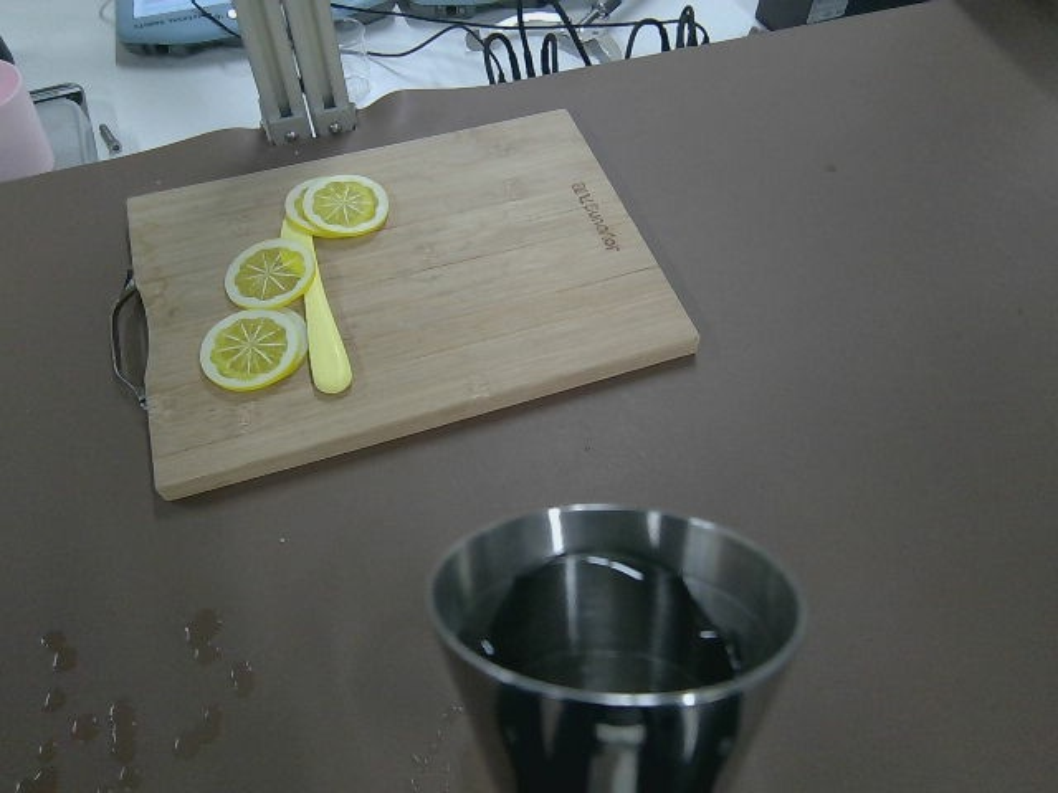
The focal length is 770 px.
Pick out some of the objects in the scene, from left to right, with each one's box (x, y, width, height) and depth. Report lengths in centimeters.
pink cup: [0, 59, 55, 123], 62.2 cm
wooden cutting board: [127, 111, 571, 388], 50.7 cm
lemon slice: [200, 309, 107, 83], 45.7 cm
lemon slice: [225, 238, 91, 71], 48.8 cm
yellow knife: [281, 220, 71, 175], 45.1 cm
lemon slice: [284, 178, 52, 58], 52.1 cm
lemon slice: [301, 175, 87, 61], 52.2 cm

